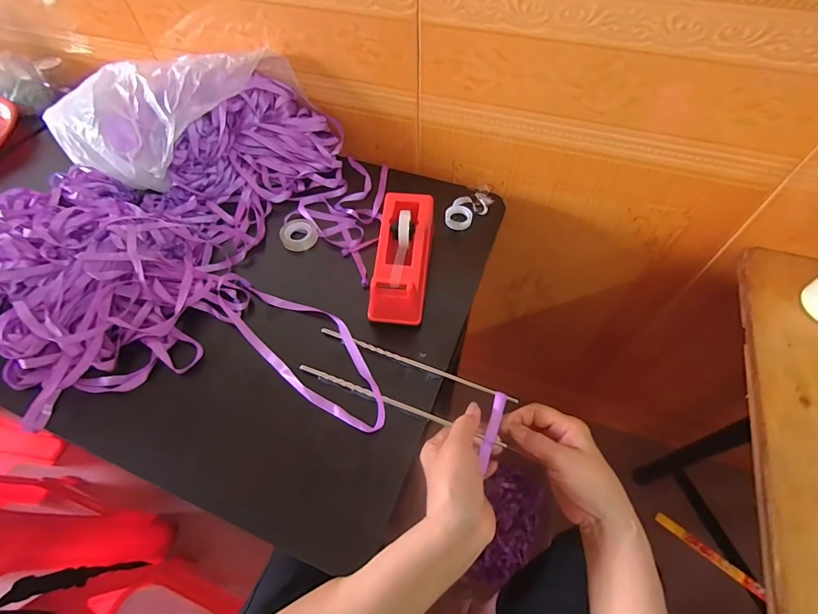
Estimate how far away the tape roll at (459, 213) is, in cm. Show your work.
Edge pixels: (459, 197), (459, 231)
Actual size ≈ 4.7 cm
Size in pixels = 231 - 197 = 34 px
Focal length ≈ 400 px
Distance = focal length * actual size / size in pixels = 400 * 4.7 / 34 = 55.3 cm
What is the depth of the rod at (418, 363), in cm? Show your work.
Edge pixels: (321, 330), (518, 403)
Actual size ≈ 22.7 cm
Size in pixels = sqrt((518 - 321)^2 + (403 - 330)^2) = 210 px
Distance = focal length * actual size / size in pixels = 400 * 22.7 / 210 = 43.2 cm
